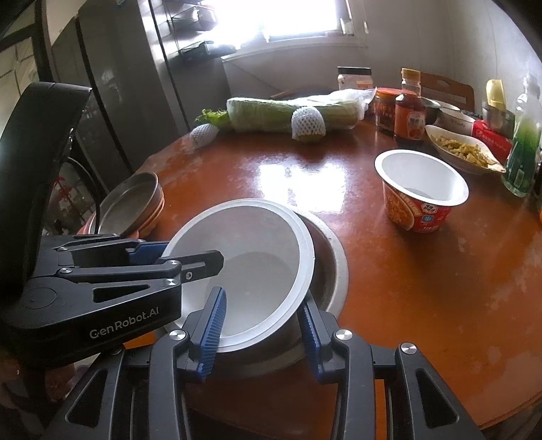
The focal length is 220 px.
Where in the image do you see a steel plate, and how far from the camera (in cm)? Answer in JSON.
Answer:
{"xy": [128, 206], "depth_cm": 28.7}

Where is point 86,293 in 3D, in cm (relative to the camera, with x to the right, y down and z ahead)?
(-7.0, 2.6, 5.8)

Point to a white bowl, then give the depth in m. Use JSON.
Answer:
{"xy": [246, 263], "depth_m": 0.176}

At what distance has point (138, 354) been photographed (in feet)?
0.204

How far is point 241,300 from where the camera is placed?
0.515 feet

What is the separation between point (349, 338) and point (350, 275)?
112 millimetres

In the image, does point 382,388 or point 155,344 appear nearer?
point 155,344

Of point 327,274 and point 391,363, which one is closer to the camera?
point 391,363

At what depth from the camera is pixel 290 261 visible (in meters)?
0.157

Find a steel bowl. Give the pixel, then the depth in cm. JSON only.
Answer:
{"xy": [335, 277], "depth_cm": 12.8}

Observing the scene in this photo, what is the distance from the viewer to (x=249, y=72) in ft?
3.966

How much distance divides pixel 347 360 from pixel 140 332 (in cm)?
8.0

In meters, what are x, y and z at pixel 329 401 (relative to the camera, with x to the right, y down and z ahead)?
(0.041, 0.118, 0.105)

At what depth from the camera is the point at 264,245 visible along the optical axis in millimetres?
170

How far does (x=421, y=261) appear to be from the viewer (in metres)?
0.171

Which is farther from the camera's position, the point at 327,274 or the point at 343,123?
the point at 343,123

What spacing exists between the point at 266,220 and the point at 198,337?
0.098 m

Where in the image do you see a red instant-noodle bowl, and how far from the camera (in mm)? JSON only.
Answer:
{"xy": [420, 185], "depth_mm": 221}

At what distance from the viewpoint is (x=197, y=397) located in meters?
0.116

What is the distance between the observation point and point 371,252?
0.626 feet

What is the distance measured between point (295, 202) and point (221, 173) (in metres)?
0.153
